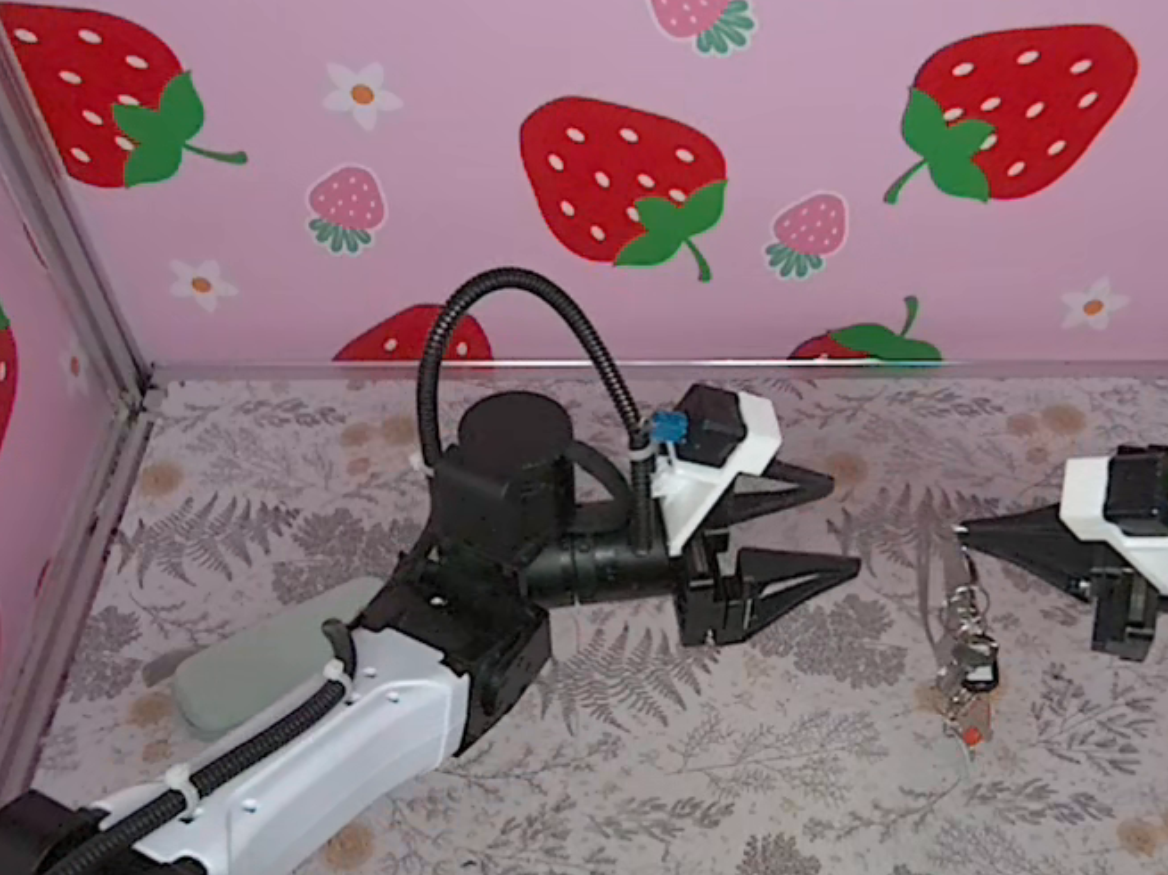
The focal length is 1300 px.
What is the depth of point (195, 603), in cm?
107.4
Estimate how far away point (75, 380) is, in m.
1.207
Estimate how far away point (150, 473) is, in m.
1.168
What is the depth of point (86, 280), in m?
1.165
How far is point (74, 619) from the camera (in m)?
1.092
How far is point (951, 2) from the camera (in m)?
1.004
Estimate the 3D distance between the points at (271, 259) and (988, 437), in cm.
67.5
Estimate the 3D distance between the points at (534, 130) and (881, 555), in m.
0.463
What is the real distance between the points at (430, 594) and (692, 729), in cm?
38.7
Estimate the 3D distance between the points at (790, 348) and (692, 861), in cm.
53.6
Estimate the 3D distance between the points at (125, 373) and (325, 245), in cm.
24.9
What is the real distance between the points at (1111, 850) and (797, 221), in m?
0.585
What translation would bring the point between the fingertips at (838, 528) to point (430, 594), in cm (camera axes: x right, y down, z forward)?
-21.8, 3.2, -7.7
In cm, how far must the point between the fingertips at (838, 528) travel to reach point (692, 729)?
31.7
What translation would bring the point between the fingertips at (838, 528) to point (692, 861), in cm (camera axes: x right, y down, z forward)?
-8.1, 24.5, 19.6
